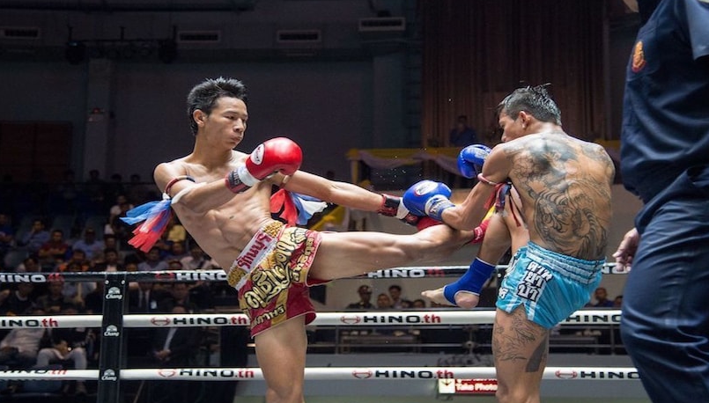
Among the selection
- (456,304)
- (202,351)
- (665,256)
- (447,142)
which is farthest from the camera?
(447,142)

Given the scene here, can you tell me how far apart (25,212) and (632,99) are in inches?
464

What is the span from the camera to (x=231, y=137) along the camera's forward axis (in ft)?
10.7

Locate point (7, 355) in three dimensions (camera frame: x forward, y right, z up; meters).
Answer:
(6.49, -2.68, -1.19)

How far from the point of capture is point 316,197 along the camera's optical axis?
130 inches

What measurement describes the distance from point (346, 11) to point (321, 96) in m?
1.50

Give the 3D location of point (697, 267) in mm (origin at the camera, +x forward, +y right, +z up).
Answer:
(1587, 636, -123)

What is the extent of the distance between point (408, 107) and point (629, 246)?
1185 cm

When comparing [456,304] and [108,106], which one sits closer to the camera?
[456,304]

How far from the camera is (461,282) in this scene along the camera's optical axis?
3.04 m

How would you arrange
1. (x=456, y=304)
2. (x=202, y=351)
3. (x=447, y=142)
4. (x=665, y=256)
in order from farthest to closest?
(x=447, y=142) → (x=202, y=351) → (x=456, y=304) → (x=665, y=256)

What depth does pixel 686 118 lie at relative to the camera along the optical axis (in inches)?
66.3

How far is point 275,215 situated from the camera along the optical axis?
11.2 feet

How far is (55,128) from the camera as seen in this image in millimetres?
14687

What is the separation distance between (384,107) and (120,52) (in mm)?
4496

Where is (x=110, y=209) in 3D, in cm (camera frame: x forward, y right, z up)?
(1165, -338, -12)

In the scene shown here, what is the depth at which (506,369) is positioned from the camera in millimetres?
2611

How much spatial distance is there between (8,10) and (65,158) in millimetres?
2679

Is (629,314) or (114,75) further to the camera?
(114,75)

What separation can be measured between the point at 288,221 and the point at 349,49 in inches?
445

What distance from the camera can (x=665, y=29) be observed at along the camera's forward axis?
5.69 ft

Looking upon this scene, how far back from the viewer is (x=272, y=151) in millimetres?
2666

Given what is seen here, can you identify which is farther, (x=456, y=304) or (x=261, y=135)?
(x=261, y=135)
